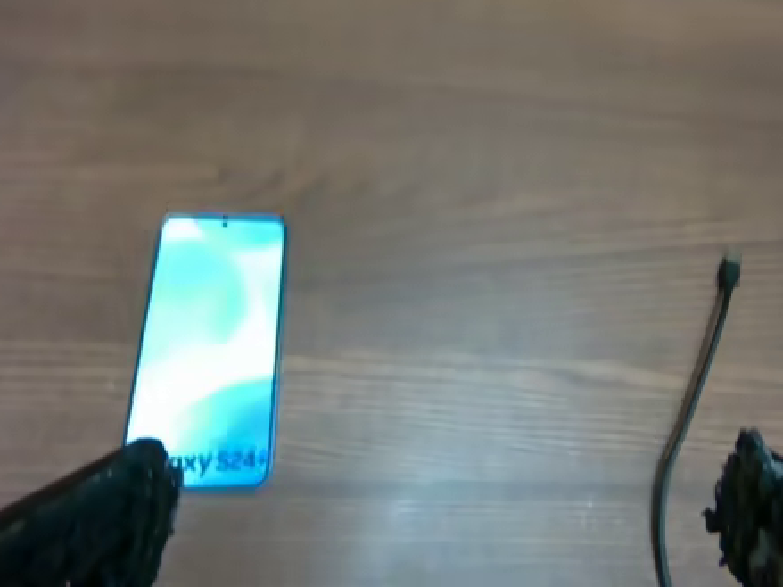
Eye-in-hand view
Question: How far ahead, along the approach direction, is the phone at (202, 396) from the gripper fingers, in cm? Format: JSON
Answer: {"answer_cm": 18.1}

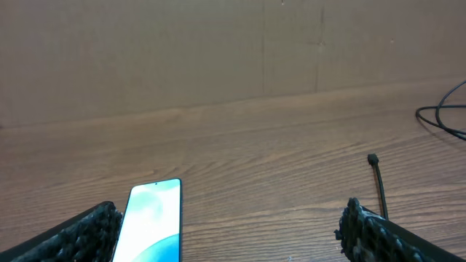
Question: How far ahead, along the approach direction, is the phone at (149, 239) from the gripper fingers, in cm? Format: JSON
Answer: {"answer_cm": 12.2}

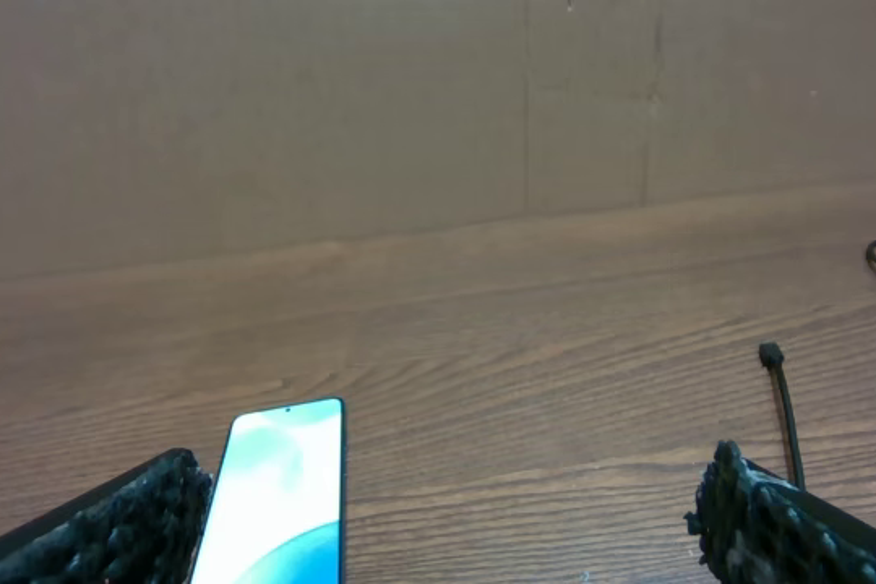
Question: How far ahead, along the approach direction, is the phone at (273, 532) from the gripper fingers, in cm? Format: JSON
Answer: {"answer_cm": 12.2}

